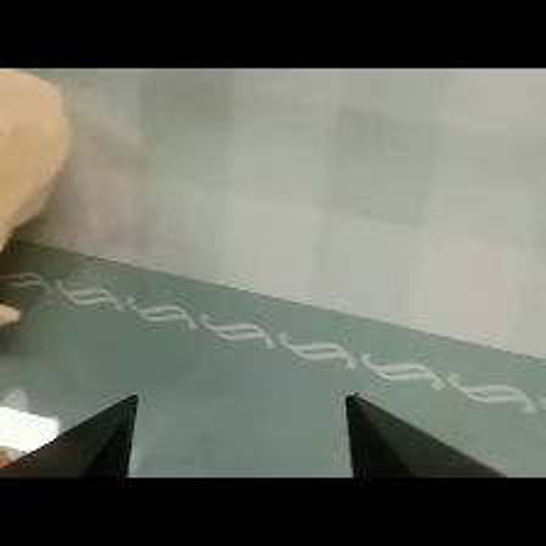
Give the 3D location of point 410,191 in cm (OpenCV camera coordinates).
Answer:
(6.6, -4.3, 21.2)

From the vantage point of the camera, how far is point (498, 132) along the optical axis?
0.664 feet

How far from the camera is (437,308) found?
0.713ft

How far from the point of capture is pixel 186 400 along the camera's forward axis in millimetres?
254

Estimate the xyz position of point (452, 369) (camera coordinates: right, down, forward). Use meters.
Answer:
(0.085, 0.026, 0.220)

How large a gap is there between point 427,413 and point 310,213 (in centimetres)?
9.4

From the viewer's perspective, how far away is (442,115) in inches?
8.08

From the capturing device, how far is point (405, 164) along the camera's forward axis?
211mm

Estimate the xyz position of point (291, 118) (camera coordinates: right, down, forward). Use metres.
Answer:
(0.021, -0.072, 0.217)

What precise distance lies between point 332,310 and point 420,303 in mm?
34

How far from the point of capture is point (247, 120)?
22.1 centimetres

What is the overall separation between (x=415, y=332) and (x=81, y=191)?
0.502 feet

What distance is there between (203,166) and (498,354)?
0.451 ft

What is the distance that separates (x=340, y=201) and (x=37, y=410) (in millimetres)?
176

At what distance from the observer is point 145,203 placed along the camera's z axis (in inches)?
9.41

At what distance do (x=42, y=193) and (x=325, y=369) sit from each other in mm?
143

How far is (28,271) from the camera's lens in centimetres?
25.9

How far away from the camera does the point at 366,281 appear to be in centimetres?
22.2
